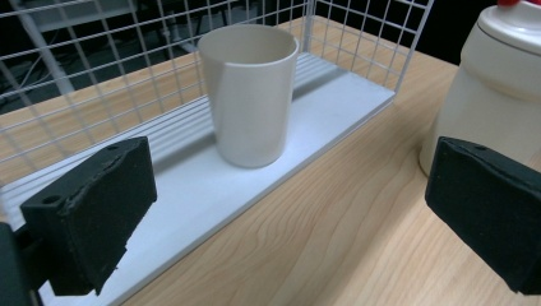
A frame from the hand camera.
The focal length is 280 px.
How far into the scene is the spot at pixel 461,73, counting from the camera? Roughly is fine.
0.22 metres
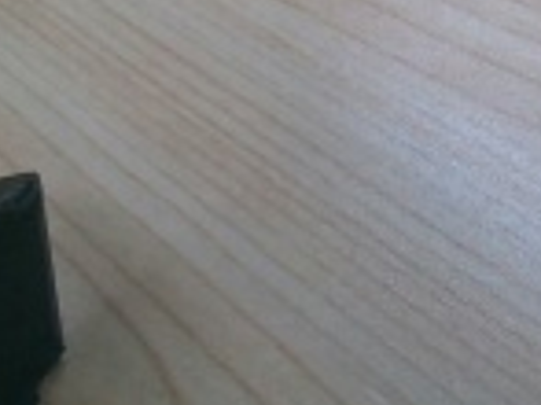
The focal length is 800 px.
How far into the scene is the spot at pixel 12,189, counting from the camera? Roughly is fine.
0.08 metres
